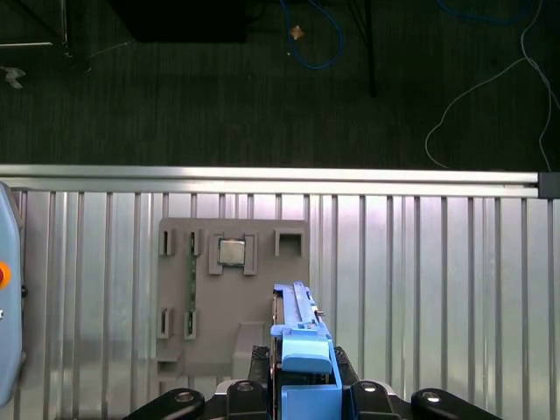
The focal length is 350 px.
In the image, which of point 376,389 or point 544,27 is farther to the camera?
point 544,27

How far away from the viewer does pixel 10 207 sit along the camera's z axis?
0.443 m

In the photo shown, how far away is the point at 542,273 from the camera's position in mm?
500

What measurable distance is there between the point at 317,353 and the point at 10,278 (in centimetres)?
47.8

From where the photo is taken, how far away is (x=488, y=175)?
50.1 cm

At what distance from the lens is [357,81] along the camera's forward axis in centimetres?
135.0

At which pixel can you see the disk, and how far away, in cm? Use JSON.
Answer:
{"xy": [300, 331], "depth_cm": 13.2}

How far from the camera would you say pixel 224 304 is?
0.474 metres

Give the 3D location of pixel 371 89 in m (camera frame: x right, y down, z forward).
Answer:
(0.355, -0.483, 1.342)

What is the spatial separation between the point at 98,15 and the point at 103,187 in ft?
3.966

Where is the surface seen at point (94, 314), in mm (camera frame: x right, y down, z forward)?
(-259, 141, 480)

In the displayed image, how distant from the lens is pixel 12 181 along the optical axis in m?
0.482

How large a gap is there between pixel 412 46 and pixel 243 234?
1268 mm

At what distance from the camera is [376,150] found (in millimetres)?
1343

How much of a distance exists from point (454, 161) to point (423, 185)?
39.08 inches

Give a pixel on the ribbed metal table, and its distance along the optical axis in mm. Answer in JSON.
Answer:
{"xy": [428, 262], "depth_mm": 496}

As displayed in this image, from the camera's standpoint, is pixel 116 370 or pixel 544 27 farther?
pixel 544 27

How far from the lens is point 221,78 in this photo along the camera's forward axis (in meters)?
1.335
